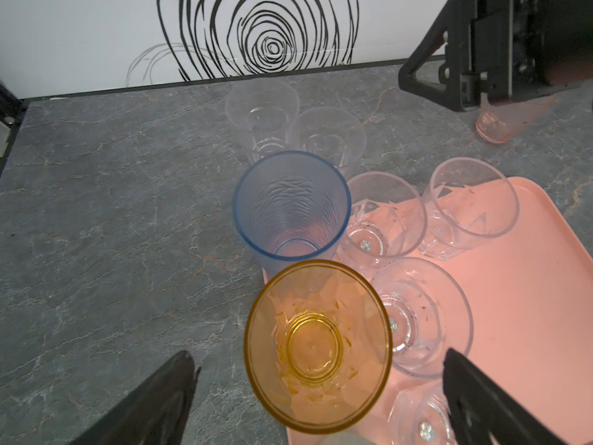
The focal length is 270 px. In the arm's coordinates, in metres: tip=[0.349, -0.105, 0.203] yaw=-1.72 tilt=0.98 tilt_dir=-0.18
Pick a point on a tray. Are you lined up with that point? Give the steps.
Tray: at (564, 348)
Where the gripper would land if lowered straight down: (307, 368)
Error right in the image ~ 0.273 m
Error up in the image ~ 0.017 m
Image right, in the arm's axes = (cos(yaw), sin(yaw)) = (cos(-1.72), sin(-1.72)) = (-0.149, -0.989)
Image up, in the arm's axes = (-sin(yaw), cos(yaw)) = (0.989, -0.149)
Move = error right * image right + error up * image up = 0.273 * (-0.149, -0.989) + 0.017 * (0.989, -0.149) = (-0.024, -0.273) m
Target = tip + move = (0.349, -0.105) + (-0.024, -0.273) = (0.325, -0.378) m
Distance to move = sqrt((-0.024)**2 + (-0.273)**2) = 0.274 m
Lined up (within 0.02 m)? 0.274 >= 0.02, so no
